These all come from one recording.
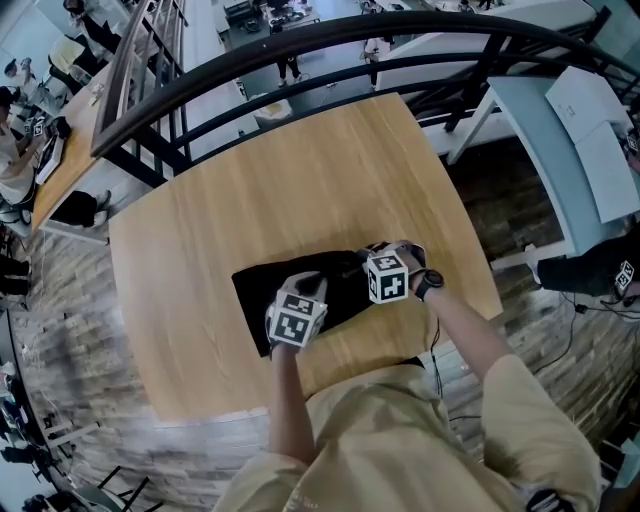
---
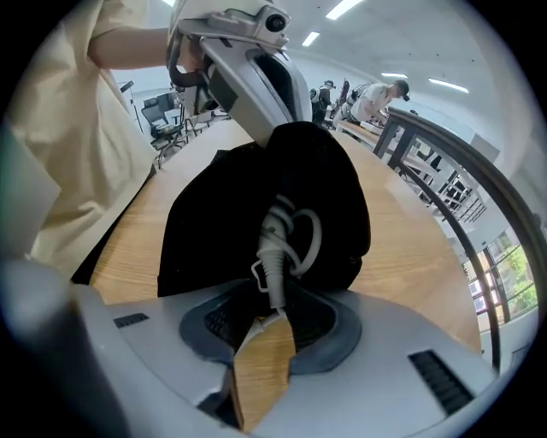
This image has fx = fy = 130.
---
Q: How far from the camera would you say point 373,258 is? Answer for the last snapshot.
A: 6.0in
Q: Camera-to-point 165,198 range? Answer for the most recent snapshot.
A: 7.6in
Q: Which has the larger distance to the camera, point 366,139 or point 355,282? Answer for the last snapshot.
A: Point 366,139
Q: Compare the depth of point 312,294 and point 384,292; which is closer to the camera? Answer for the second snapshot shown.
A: Point 312,294
